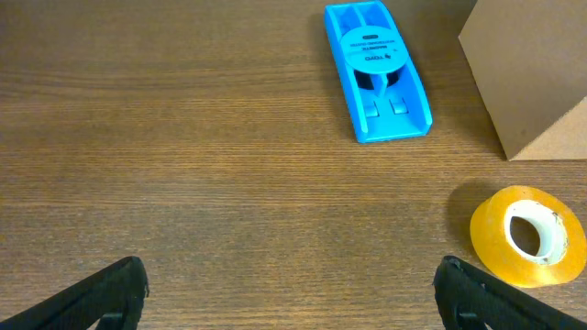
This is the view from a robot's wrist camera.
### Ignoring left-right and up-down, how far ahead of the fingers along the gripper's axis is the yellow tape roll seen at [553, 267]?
about 48 millimeters

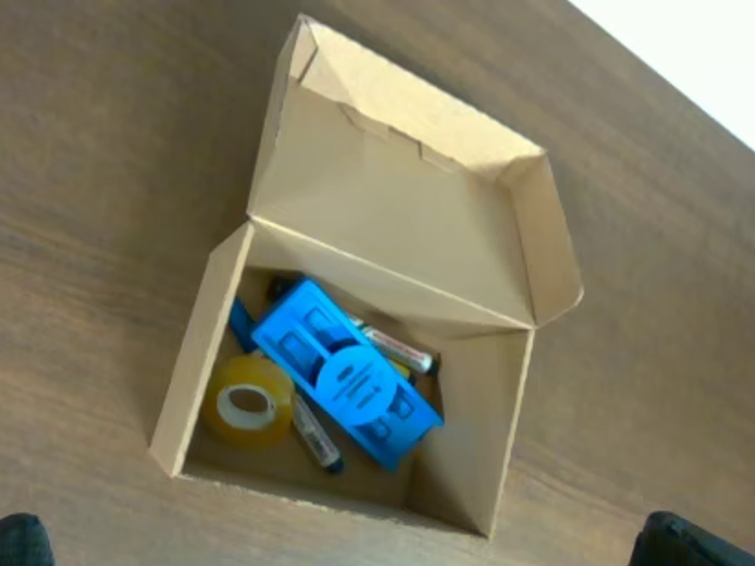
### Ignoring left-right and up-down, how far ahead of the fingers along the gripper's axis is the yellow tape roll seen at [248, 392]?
about 252 millimeters

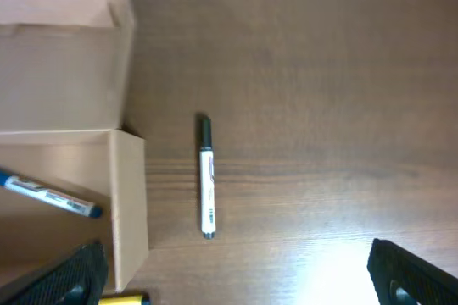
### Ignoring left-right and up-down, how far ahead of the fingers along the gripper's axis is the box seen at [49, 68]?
about 178 millimeters

